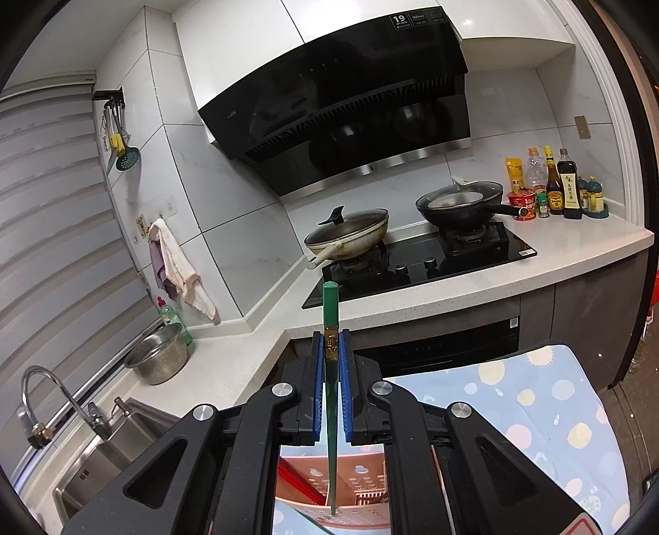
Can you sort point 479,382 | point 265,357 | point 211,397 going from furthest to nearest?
point 265,357
point 211,397
point 479,382

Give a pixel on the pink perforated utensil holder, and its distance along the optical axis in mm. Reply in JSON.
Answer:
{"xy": [362, 494], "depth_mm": 262}

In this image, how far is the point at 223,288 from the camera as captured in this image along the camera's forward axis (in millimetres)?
761

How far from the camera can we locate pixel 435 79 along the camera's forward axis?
0.57 meters

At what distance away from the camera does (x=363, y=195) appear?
1.10 m

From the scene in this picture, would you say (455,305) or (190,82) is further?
(190,82)

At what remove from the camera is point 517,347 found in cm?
59.2

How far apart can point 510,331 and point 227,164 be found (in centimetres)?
111.6

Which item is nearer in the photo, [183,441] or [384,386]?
[183,441]

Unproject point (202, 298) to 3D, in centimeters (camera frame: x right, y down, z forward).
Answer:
(-43.6, 7.3, 78.3)

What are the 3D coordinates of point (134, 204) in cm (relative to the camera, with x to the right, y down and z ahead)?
(-74.6, -27.5, 73.0)

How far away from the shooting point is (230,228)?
0.82m

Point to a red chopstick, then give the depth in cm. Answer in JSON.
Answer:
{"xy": [296, 481], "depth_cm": 23.2}

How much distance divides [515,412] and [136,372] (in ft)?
3.38

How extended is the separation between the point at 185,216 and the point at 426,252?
817 mm

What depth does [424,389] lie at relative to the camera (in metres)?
0.42

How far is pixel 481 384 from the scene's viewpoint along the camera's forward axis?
1.222 ft

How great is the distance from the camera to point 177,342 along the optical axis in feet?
2.35

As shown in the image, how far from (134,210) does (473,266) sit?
1.19 metres
